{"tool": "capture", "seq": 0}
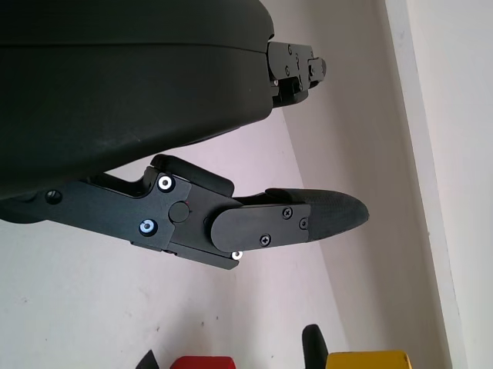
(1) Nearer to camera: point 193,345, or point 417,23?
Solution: point 193,345
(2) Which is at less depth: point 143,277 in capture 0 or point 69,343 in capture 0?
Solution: point 69,343 in capture 0
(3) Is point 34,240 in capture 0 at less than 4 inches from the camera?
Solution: Nope
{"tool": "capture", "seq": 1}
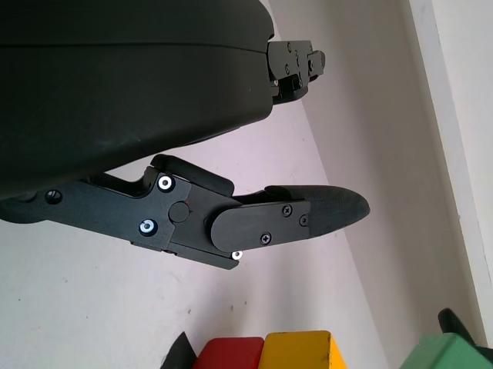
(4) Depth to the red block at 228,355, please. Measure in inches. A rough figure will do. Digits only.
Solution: 8
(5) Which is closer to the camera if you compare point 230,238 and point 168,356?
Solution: point 230,238
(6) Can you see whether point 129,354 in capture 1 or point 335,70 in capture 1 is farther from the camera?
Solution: point 335,70 in capture 1
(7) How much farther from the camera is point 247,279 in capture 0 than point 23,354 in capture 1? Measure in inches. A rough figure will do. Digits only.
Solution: 7
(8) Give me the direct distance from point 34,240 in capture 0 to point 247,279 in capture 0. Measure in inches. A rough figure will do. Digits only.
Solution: 8
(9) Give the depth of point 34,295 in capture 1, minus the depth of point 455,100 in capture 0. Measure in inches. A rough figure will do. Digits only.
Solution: -10
